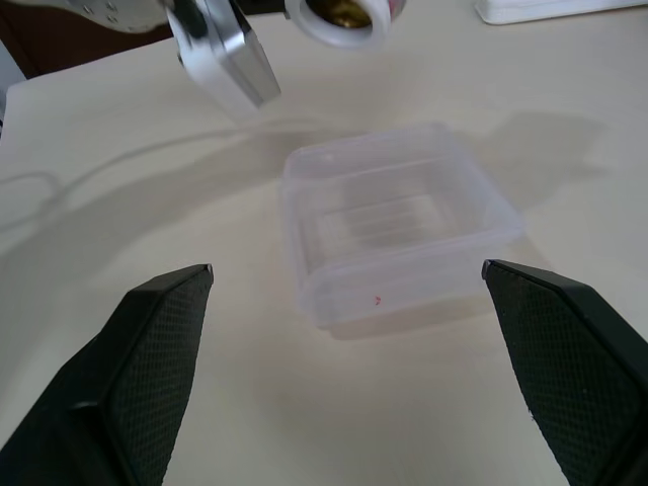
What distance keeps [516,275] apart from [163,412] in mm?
76

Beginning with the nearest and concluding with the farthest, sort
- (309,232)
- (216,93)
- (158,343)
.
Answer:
(158,343)
(216,93)
(309,232)

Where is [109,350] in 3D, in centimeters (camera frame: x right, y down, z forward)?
(-3.2, 1.7, 6.1)

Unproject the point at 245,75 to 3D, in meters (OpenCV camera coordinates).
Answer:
(-0.031, -0.071, 0.172)

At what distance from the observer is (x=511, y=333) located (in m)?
0.09

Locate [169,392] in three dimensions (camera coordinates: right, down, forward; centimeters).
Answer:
(-2.7, 2.8, 7.4)

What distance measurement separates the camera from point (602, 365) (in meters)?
0.06

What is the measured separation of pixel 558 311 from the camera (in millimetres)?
72

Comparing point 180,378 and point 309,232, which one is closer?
point 180,378

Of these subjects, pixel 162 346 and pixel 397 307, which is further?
pixel 397 307

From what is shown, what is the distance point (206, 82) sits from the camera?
16.8cm

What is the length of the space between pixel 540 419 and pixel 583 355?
0.063 ft

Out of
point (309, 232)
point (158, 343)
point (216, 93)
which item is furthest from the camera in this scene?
point (309, 232)

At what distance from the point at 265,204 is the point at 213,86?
119mm

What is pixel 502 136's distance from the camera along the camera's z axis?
1.027 feet

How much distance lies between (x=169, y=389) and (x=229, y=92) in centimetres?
13.8

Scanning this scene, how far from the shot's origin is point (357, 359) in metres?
0.18

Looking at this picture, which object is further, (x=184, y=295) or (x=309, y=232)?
(x=309, y=232)

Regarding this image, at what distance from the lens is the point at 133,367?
61 millimetres

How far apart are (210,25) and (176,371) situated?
0.449ft

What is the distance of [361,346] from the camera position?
0.19 metres

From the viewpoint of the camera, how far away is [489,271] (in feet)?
0.33

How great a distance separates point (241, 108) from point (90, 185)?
0.21m
